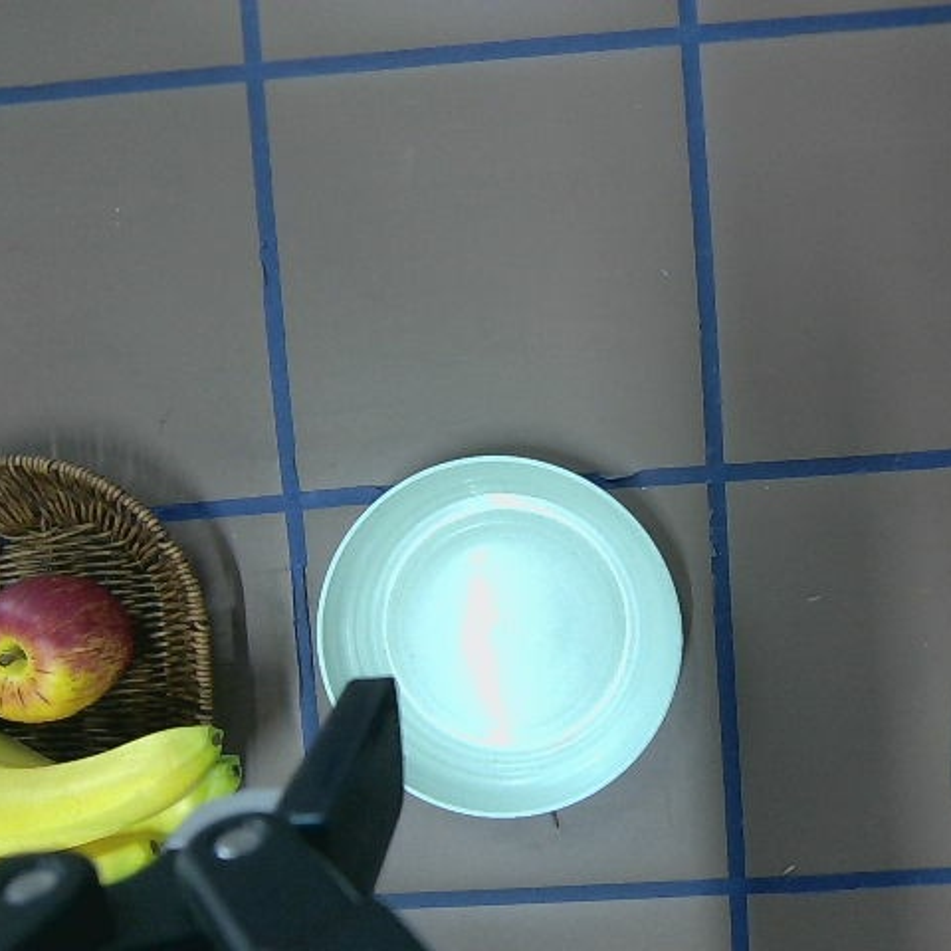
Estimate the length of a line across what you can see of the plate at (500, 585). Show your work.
Actual size ~ 19.8 cm
Opposite edges: (385, 496), (623, 772)
Size in pixels = sqrt((623 - 385)**2 + (772 - 496)**2) = 364 px
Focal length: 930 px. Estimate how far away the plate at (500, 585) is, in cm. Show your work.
Distance from the camera = focal length * actual size / size in pixels = 930 * 19.8 / 364 = 50.6 cm
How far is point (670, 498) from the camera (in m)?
0.51
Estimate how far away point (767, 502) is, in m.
0.51
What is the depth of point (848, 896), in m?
0.53
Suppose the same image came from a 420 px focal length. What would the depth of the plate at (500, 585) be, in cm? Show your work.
Distance from the camera = focal length * actual size / size in pixels = 420 * 19.8 / 364 = 22.8 cm
